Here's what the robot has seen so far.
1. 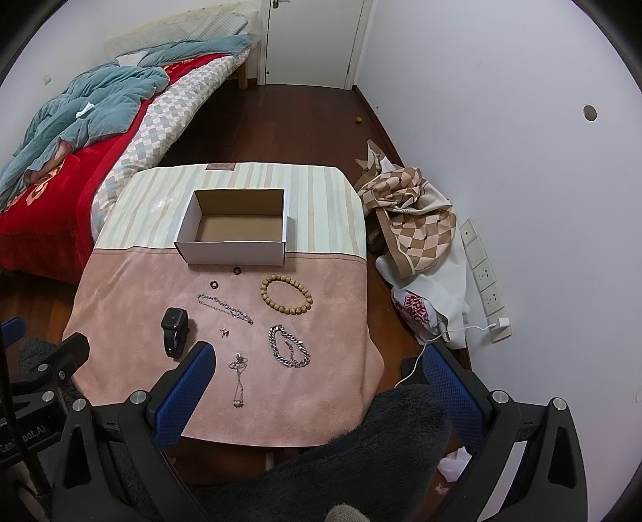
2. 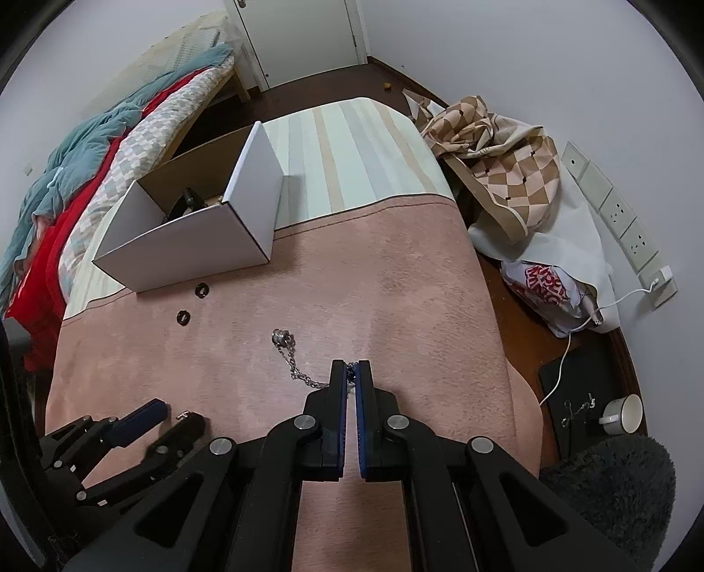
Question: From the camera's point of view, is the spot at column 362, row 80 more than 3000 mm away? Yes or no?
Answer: no

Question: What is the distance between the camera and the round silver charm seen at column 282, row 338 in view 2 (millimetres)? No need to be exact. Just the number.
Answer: 175

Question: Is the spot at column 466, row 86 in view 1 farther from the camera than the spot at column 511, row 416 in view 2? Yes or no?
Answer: yes

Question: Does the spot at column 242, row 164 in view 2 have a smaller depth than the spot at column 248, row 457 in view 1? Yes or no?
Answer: yes

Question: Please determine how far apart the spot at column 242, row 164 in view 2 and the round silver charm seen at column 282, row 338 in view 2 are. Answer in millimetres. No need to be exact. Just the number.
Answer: 125

